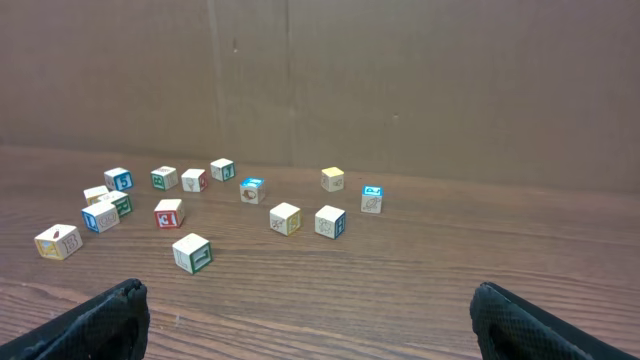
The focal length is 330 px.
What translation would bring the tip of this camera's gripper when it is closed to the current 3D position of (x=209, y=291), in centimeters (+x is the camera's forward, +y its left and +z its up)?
(25.2, 11.5, -8.6)

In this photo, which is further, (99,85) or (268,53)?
(99,85)

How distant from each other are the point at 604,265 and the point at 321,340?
1.175 ft

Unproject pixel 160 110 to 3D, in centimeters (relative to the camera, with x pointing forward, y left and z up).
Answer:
(66.9, 32.4, 14.1)

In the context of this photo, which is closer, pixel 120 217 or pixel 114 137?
pixel 120 217

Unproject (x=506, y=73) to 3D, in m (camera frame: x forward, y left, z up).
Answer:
(0.518, -0.304, 0.169)

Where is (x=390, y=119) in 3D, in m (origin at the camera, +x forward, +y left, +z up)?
(0.585, -0.132, 0.107)

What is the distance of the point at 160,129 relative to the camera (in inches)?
27.12

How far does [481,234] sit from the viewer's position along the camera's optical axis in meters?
0.444

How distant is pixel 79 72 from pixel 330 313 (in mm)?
714

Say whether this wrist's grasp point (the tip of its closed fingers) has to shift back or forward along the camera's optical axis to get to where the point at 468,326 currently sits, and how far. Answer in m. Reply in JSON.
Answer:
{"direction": "forward", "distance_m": 0.212}

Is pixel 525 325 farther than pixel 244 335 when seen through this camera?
No

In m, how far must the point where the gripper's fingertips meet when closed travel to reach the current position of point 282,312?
0.249

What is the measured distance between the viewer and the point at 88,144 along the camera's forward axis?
0.748 meters

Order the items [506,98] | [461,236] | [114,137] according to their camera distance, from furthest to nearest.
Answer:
[114,137], [506,98], [461,236]

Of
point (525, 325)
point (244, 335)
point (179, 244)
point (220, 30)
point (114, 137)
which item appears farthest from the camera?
point (114, 137)

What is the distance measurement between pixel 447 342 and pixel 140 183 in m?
0.542

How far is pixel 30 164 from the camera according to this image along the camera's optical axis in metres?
0.662

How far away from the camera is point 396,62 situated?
1.779 feet

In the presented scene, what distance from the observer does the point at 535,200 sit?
1.760 feet

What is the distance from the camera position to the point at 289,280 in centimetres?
36.2

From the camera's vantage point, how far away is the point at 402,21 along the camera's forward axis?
0.515 meters

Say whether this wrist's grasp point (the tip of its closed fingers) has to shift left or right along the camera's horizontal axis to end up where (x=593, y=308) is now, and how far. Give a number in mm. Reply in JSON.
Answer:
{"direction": "right", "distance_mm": 282}

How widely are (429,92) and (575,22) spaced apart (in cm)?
22.1

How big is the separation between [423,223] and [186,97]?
0.504 m

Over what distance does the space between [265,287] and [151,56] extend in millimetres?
518

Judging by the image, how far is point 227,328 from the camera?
0.998ft
